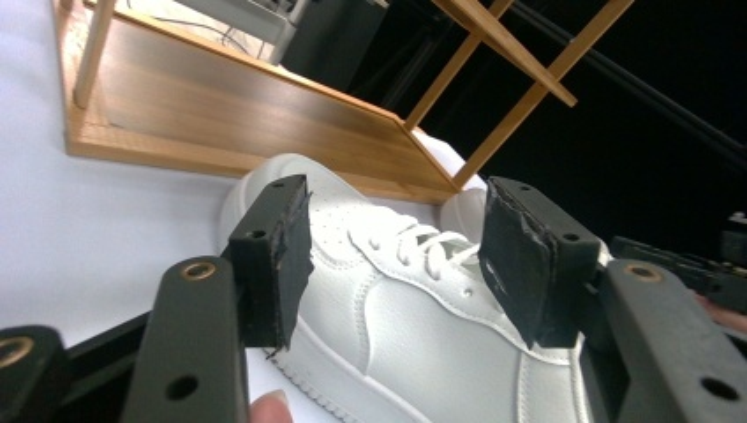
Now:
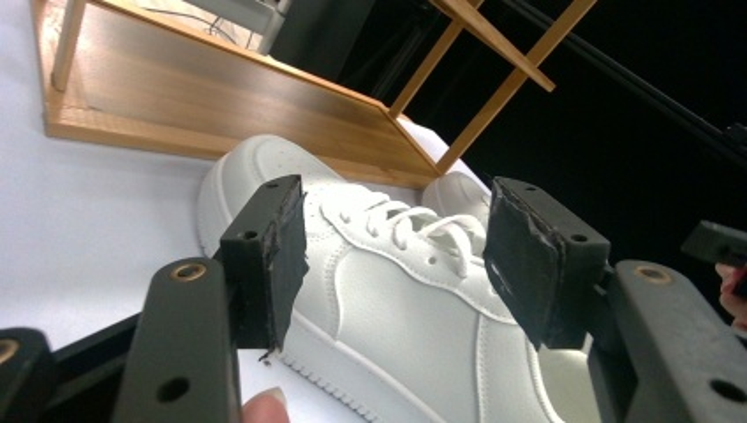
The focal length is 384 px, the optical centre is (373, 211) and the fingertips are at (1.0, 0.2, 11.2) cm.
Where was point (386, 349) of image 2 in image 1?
[419, 387]
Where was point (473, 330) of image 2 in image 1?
[514, 369]
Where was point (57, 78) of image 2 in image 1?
[79, 95]
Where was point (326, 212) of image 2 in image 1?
[355, 238]
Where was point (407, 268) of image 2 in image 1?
[442, 300]
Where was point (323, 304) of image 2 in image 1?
[352, 336]
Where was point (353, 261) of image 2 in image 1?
[384, 291]
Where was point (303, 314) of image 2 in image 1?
[332, 347]
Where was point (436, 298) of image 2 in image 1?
[473, 334]
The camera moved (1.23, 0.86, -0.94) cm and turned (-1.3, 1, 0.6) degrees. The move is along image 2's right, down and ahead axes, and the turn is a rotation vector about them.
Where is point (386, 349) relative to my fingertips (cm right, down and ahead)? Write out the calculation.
Same point in image 1: (419, 387)
Lens distortion: small
Corrected for the turn = (419, 387) rotated by (1.3, -1, -0.6) degrees = (414, 376)
Parallax in x = 414 - 386 = 28 px
Pixels from centre = 414 - 373 = 41 px
Depth = (focal length * move right - pixels from centre * move ahead) / parallax = (384 * 1.23 - 41 * (-0.94)) / 28 = (472.32 - (-38.54)) / 28 = 510.86 / 28 = 18.2 cm
Right of the camera = (x - centre x) * depth / focal length = (386 - 373) * 18.2 / 384 = 0.6 cm
Down from the camera = (y - centre y) * depth / focal length = (349 - 211) * 18.2 / 384 = 6.5 cm
Offset = (right, down, depth) - fingertips = (0.6, 6.5, 18.2) - (1.0, 0.2, 11.2) = (-0.4, 6.3, 7.0) cm
Between the fingers? no
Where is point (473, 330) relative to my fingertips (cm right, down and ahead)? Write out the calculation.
Same point in image 1: (514, 369)
Lens distortion: small
Corrected for the turn = (514, 369) rotated by (1.3, -1, -0.6) degrees = (507, 357)
Parallax in x = 507 - 473 = 34 px
Pixels from centre = 507 - 373 = 134 px
Depth = (focal length * move right - pixels from centre * move ahead) / parallax = (384 * 1.23 - 134 * (-0.94)) / 34 = (472.32 - (-125.96)) / 34 = 598.28 / 34 = 17.6 cm
Right of the camera = (x - centre x) * depth / focal length = (473 - 373) * 17.6 / 384 = 4.6 cm
Down from the camera = (y - centre y) * depth / focal length = (330 - 211) * 17.6 / 384 = 5.5 cm
Offset = (right, down, depth) - fingertips = (4.6, 5.5, 17.6) - (1.0, 0.2, 11.2) = (3.6, 5.3, 6.4) cm
Between the fingers? no
